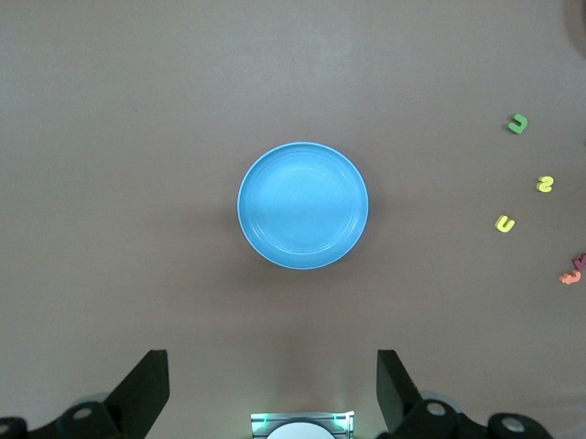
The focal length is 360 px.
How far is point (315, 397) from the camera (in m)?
0.654
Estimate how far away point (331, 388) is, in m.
0.649
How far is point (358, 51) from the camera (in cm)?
50.0
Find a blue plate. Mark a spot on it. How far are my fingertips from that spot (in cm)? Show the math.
Where the fingertips would meet: pixel (273, 357), depth ≈ 16.4 cm
Blue plate: pixel (302, 196), depth ≈ 54.9 cm
Ahead = object depth - fingertip depth = 54.9 - 16.4 = 38.5 cm
Right of the fingertips ≈ 2.1 cm
Down from the fingertips ≈ -10.5 cm
Distance = sqrt(ahead^2 + right^2 + down^2) = sqrt(38.5^2 + 2.1^2 + (-10.5)^2) = 40.0 cm
